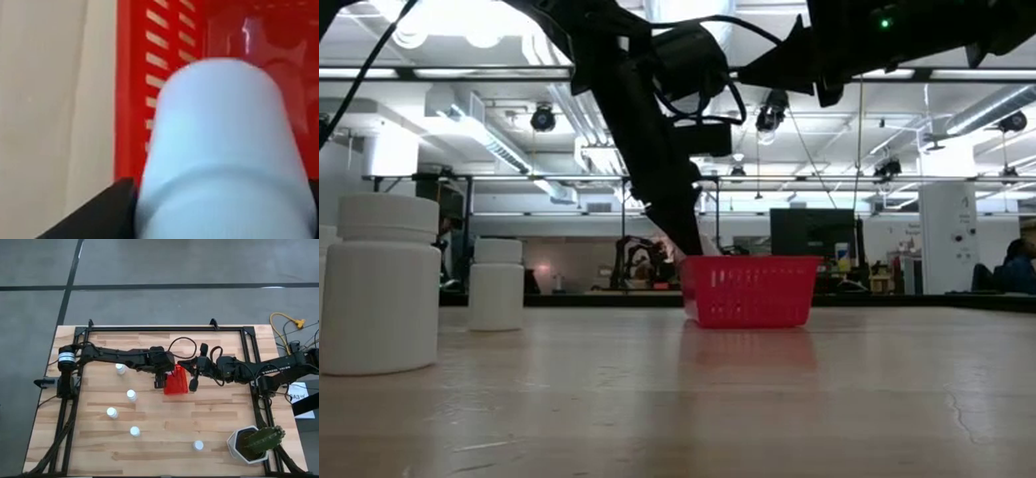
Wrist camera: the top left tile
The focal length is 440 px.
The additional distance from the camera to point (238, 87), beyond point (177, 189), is 0.9 inches.
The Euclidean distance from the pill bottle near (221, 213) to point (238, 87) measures 1.6 inches.
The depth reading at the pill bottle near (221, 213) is 3.0 inches.
